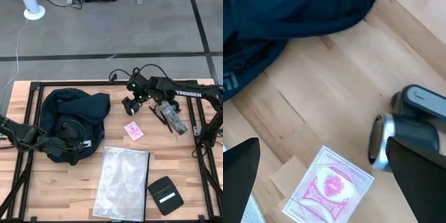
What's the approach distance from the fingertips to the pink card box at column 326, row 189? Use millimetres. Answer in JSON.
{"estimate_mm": 82}
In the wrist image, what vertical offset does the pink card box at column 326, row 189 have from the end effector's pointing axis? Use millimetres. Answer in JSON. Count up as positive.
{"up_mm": -103}
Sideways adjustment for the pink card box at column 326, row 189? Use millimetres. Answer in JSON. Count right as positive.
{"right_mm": 11}
